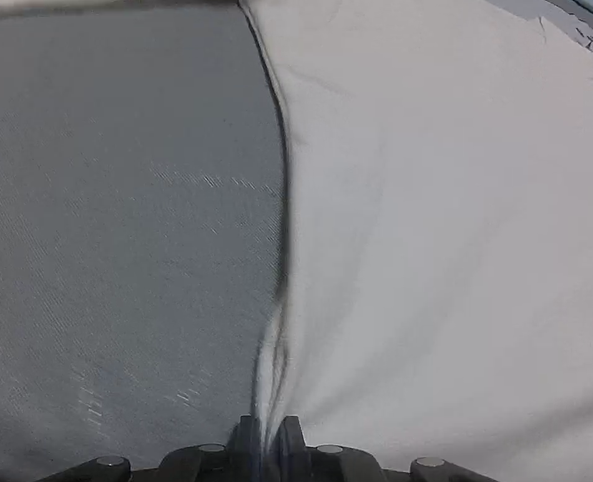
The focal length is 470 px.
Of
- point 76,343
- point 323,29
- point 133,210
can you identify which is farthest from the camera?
point 323,29

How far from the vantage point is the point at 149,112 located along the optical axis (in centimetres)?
23.1

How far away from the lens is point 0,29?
243 millimetres

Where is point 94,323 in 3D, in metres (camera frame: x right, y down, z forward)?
(-0.077, 0.030, 0.165)

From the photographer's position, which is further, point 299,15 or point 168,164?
point 299,15

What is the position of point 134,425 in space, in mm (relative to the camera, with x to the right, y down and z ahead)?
(-57, 64, 148)

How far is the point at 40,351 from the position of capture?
0.152m

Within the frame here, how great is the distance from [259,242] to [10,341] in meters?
0.113

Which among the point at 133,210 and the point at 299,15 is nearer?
the point at 133,210

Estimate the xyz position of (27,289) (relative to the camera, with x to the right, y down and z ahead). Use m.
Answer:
(-0.108, 0.016, 0.164)

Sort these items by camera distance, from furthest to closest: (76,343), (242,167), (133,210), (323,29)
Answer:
1. (323,29)
2. (242,167)
3. (133,210)
4. (76,343)

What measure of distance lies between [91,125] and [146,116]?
29mm

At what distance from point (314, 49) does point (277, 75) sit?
4.8 centimetres

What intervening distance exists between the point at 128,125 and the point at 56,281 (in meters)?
0.093

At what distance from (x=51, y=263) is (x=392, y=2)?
362mm

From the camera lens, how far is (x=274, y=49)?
0.287 metres

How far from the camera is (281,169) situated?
23.1 centimetres

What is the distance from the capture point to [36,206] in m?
0.185

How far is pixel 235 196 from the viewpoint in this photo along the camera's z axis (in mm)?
215

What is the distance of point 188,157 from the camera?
22.0 cm

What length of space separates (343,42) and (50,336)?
0.890 feet

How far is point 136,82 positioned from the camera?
24.1 cm
